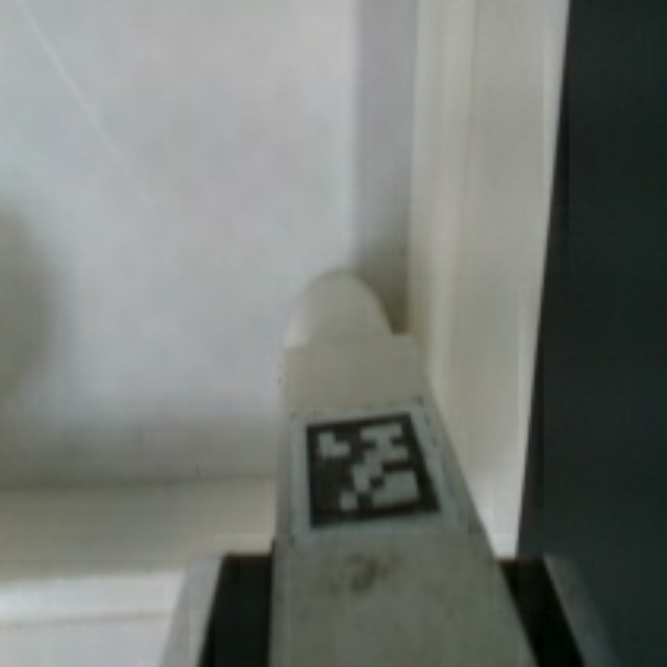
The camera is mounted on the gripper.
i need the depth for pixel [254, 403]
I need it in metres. It's roughly 0.142 m from the lens.
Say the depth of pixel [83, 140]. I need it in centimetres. Estimated at 12.6 cm.
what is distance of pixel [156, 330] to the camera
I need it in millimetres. The camera is 136 mm from pixel [156, 330].
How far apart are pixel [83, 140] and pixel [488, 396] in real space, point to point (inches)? Roughly 4.2 in.
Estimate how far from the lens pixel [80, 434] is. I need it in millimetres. Pixel [80, 434] sits about 138 mm away.
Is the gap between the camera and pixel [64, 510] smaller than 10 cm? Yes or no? no
